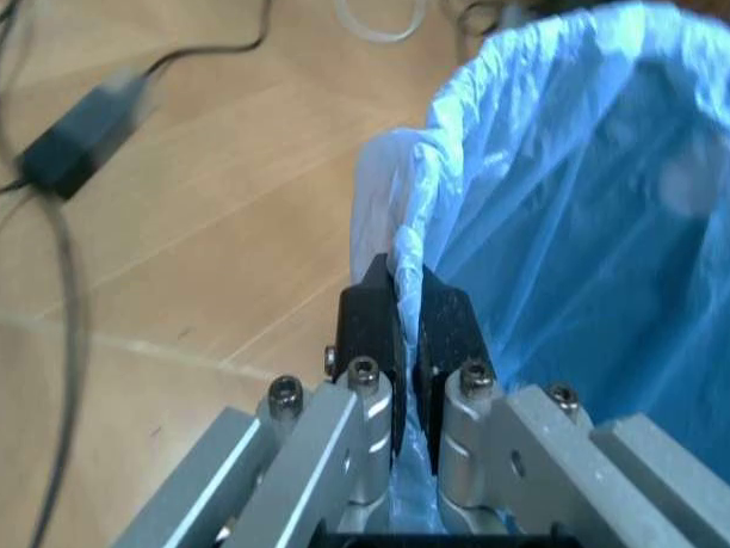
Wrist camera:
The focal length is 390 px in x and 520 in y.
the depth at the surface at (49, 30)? 58cm, roughly.
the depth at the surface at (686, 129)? 15cm, roughly.
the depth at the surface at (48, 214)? 46cm, roughly.
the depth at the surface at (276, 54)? 67cm, roughly.
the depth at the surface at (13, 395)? 38cm, roughly.
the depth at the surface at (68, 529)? 34cm, roughly.
